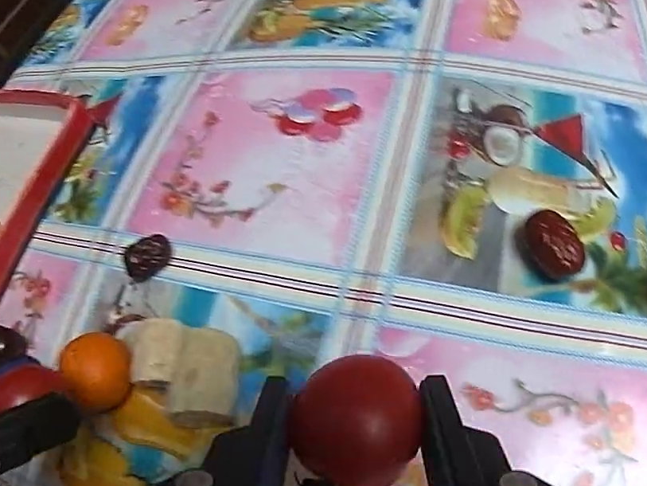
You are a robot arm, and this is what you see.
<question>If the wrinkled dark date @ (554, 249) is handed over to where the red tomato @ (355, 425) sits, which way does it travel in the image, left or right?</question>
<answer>left</answer>
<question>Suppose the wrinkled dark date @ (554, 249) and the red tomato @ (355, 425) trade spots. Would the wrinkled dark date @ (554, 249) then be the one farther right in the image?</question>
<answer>no</answer>
